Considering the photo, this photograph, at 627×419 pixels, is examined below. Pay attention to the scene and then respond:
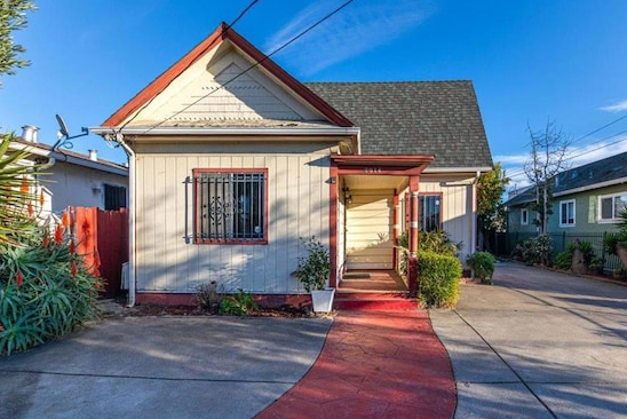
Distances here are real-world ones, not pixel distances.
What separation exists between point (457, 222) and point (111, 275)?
29.7 feet

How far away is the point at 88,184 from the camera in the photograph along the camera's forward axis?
10961mm

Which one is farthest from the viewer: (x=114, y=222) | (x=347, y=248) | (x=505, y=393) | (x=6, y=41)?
(x=347, y=248)

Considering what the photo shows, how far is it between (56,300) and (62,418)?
2388 millimetres

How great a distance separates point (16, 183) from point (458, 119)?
11797 mm

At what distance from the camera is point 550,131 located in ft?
60.5

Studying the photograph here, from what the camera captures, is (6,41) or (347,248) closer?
(6,41)

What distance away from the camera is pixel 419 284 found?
24.6ft

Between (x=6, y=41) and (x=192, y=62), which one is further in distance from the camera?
(x=192, y=62)

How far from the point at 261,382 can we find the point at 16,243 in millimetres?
3970

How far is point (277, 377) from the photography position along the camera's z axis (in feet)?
13.7

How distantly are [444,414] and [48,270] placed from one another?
207 inches

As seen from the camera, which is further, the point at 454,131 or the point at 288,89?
the point at 454,131

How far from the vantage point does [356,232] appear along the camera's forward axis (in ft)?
37.9

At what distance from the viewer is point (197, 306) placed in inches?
284

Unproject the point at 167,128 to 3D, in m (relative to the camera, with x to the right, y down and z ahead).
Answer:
(-2.67, -1.48, 7.04)

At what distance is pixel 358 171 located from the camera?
7444 mm

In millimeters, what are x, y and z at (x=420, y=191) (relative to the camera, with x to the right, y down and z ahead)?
(3157, -527, 11417)

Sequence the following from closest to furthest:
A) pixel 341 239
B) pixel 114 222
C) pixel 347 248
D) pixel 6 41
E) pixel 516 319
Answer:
pixel 6 41 → pixel 516 319 → pixel 114 222 → pixel 341 239 → pixel 347 248

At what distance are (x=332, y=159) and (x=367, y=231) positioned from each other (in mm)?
4717

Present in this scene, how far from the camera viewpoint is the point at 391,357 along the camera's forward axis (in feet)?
15.9

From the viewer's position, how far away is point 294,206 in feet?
24.2

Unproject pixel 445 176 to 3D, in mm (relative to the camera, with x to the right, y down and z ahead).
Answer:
(3874, -960, 11349)
